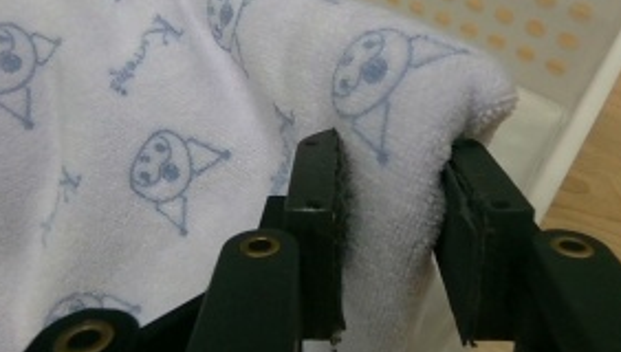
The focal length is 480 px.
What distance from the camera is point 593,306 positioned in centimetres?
5.7

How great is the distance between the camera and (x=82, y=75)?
134mm

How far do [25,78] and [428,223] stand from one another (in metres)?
0.115

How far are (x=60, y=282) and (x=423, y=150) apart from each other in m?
0.101

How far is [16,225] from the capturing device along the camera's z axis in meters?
0.138

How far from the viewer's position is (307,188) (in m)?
0.081

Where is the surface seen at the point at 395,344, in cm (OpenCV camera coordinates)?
(1.6, 3.1, 9.1)

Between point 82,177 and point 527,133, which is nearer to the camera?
point 82,177

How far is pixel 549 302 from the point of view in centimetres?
6.3

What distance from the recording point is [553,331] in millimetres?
61

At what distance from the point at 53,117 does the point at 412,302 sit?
10.8 centimetres

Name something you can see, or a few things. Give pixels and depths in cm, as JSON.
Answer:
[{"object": "towel", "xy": [100, 130], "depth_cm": 12.8}]

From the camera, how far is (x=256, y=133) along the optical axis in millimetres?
119

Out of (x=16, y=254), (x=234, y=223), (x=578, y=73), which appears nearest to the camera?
(x=234, y=223)

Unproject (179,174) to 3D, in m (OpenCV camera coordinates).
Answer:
(-0.032, 0.000, 0.122)

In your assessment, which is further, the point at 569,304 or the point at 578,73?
the point at 578,73

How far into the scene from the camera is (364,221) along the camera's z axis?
9.4 cm
